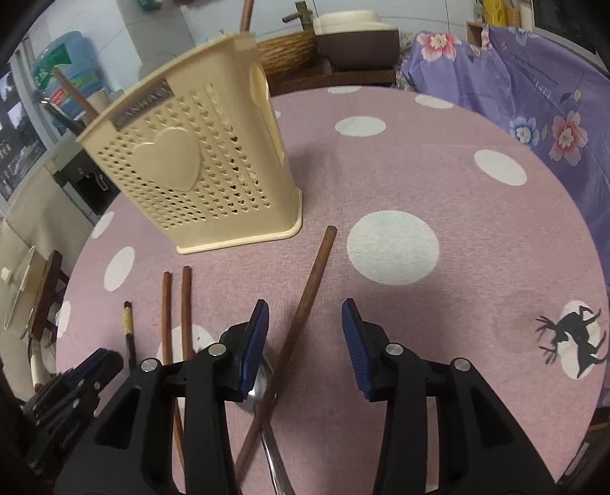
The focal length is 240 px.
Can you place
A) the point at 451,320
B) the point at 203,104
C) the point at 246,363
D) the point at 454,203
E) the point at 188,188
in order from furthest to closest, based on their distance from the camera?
the point at 454,203
the point at 188,188
the point at 451,320
the point at 203,104
the point at 246,363

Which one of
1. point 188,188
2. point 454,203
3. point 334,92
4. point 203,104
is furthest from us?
point 334,92

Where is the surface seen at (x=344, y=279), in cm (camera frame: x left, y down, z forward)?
(-2.7, 2.3, 16.0)

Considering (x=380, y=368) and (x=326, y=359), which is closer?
(x=380, y=368)

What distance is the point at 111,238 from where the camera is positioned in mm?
288

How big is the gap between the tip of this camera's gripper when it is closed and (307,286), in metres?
0.033

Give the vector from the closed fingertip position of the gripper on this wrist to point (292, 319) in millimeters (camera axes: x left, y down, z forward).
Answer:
(10, 13, 22)

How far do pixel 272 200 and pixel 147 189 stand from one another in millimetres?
100

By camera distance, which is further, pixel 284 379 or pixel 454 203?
pixel 454 203

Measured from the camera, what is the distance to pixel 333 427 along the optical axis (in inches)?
4.06

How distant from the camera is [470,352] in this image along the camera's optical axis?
10.7cm

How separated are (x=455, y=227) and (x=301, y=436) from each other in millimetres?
185

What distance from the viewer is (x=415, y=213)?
0.179 meters

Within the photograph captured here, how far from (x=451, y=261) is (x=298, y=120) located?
0.311 meters

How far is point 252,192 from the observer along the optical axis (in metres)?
0.156

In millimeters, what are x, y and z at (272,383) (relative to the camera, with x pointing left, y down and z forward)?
(20, 84, 125)

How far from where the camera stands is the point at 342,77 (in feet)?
1.691

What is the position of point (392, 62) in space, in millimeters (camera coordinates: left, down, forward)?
(-238, -503, 463)

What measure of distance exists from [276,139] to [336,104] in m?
0.274

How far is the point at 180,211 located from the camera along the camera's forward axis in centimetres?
17.1

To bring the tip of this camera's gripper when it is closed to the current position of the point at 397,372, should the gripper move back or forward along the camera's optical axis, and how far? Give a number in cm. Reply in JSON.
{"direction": "back", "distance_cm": 6.3}

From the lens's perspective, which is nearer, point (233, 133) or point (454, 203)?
point (233, 133)

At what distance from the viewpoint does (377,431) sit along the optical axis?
9.6 cm

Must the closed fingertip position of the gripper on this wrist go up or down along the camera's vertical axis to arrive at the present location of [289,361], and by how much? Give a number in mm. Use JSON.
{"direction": "down", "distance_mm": 36}

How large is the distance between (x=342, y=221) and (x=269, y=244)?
2.50 inches

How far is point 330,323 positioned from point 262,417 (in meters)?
0.076

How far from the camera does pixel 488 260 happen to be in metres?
0.137
